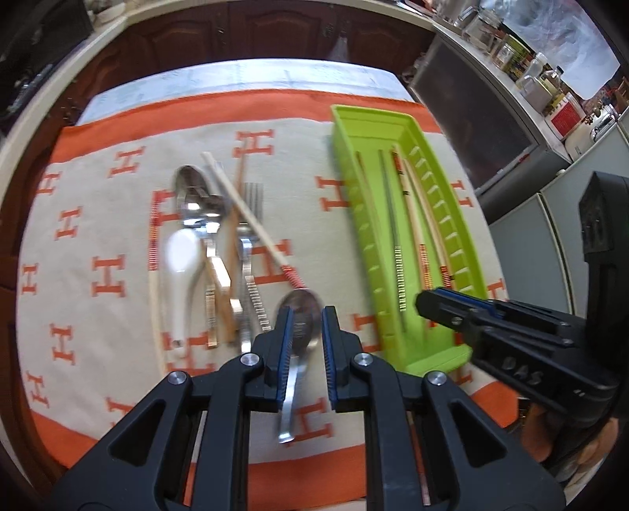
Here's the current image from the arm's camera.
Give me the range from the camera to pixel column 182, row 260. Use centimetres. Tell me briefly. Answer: Relative to the camera, pixel column 182, row 260 sits at a depth of 18.2 cm.
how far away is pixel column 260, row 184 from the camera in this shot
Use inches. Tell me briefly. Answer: In camera coordinates, pixel column 260, row 184 has a depth of 9.3 in.
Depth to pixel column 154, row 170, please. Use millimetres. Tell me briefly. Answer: The distance from the camera to pixel column 154, row 170 is 224 mm.
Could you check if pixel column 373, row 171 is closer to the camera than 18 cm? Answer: No
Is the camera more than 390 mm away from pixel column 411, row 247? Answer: No
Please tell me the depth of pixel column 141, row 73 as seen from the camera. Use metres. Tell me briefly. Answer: From where the picture was taken, pixel column 141, row 73 is about 0.517 m away.
